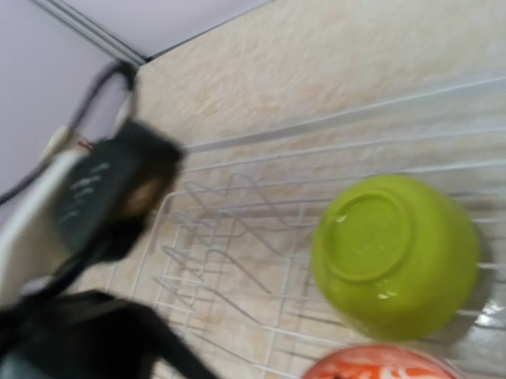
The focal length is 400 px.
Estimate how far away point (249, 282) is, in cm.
38.0
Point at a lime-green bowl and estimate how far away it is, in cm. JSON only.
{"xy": [396, 252], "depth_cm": 21.7}
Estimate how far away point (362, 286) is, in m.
0.223
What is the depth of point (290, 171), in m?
0.407
